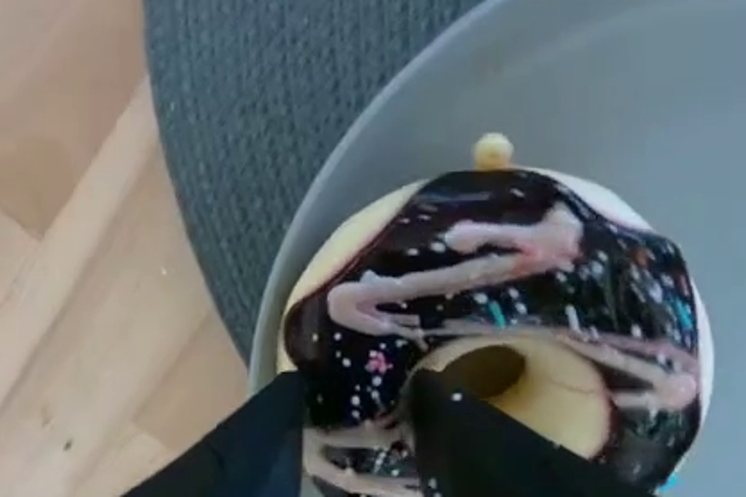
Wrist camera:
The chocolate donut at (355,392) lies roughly 0.5 cm from the fingertips.
